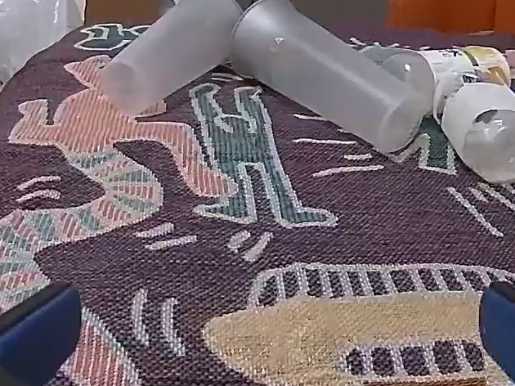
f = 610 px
### need width of the frosted cup at <187, 44>
1) 243 mm 2) 64 mm 3) 124 mm 4) 32 mm
2

### Say which is more distant from the camera: the frosted cup at <187, 44> or the patterned cloth.
1) the frosted cup 2) the patterned cloth
1

